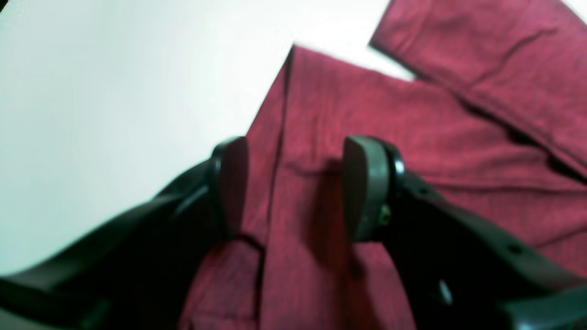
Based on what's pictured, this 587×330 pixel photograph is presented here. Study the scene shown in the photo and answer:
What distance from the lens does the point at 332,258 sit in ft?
0.397

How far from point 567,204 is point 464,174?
57 mm

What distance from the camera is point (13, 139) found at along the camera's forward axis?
13.3 cm

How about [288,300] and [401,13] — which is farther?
[401,13]

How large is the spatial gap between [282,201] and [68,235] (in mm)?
108

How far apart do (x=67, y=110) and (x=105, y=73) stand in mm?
29

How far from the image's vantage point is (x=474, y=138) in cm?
13.5

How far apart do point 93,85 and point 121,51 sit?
26 mm

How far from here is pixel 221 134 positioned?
134 millimetres

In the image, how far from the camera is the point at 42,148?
0.132 metres

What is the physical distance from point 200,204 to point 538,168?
6.67 inches

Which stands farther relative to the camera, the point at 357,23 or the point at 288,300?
the point at 357,23

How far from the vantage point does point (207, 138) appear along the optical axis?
5.24 inches

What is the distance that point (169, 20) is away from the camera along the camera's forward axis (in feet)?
0.488

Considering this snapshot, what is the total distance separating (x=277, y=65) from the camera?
0.467 feet

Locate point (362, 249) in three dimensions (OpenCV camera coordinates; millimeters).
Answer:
(31, 40, 121)

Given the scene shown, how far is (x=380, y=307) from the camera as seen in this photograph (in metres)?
0.116

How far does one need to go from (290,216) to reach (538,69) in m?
0.167

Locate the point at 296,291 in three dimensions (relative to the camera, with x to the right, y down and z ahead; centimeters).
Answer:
(-0.1, 5.8, 11.7)

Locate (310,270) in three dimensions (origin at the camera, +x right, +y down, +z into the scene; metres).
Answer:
(0.006, 0.049, 0.120)
